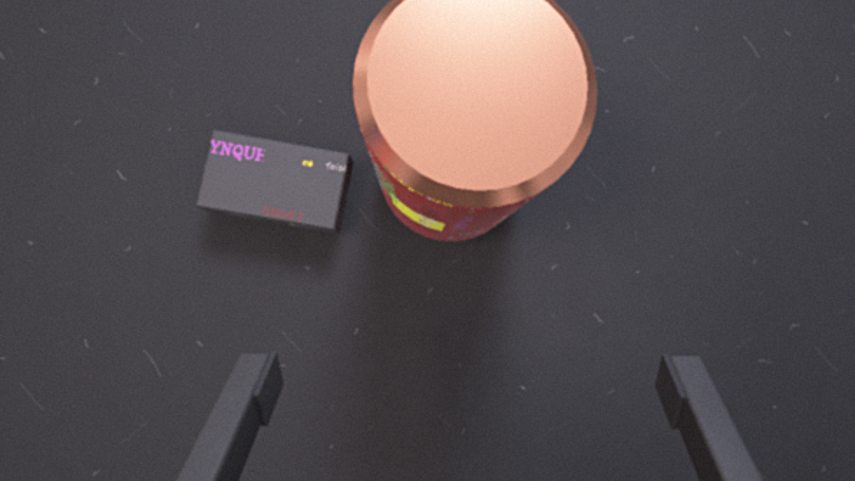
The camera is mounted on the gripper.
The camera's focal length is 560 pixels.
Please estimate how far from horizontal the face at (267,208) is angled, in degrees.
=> 1
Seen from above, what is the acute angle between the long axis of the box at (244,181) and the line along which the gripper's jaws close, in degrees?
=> 9
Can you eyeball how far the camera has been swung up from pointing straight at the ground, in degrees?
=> 5
